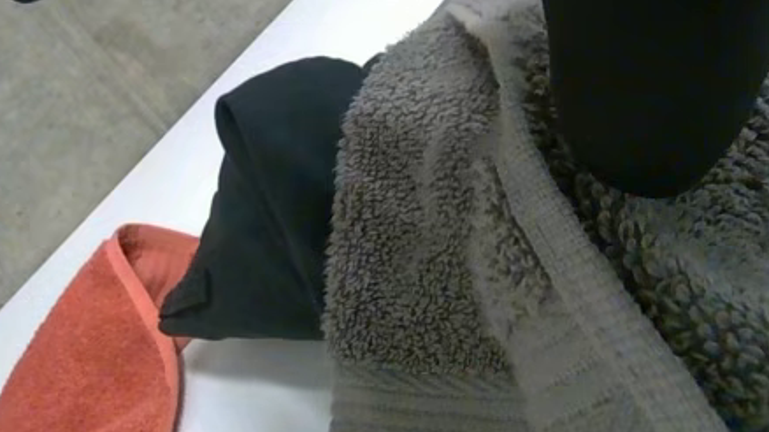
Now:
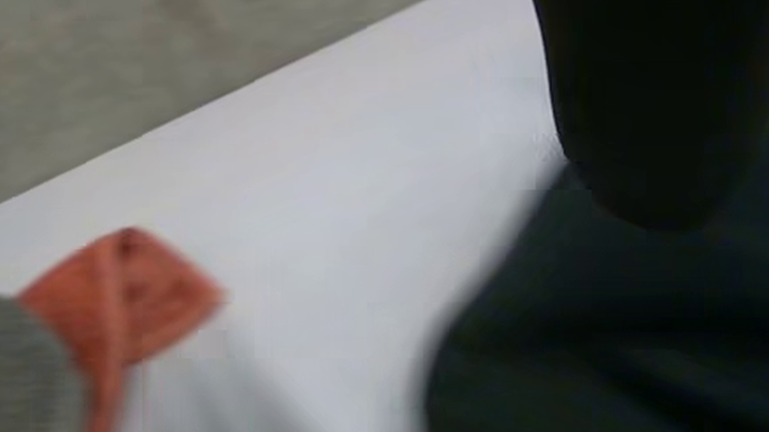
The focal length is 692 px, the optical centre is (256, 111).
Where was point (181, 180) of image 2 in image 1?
[175, 193]
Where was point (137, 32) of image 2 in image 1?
[82, 76]
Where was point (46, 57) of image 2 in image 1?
[3, 132]
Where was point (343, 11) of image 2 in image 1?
out of view
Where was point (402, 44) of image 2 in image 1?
out of view
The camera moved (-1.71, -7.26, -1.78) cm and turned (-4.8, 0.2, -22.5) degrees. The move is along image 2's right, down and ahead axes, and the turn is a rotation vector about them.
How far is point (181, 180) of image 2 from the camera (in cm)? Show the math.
Same point in image 1: (175, 193)
Lens distortion: small
With the camera's turn undone = (175, 193) rotated by (4.8, -0.2, 22.5) degrees = (159, 99)
Parallax in y = 99 - 180 = -81 px
Pixels from centre = 99 - 111 = -12 px
Depth = (focal length · move down - pixels from centre · move ahead) / parallax = (692 · (-7.26) - (-12) · (-1.78)) / (-81) = (-5023.92 - 21.36) / (-81) = -5045.28 / (-81) = 62.3 cm
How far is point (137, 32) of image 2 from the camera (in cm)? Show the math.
Same point in image 1: (82, 76)
Lens distortion: small
With the camera's turn undone = (82, 76) rotated by (4.8, -0.2, 22.5) degrees = (116, -47)
Parallax in y = -47 - 32 = -79 px
Pixels from centre = -47 - 111 = -158 px
Depth = (focal length · move down - pixels from centre · move ahead) / parallax = (692 · (-7.26) - (-158) · (-1.78)) / (-79) = (-5023.92 - 281.24) / (-79) = -5305.16 / (-79) = 67.2 cm
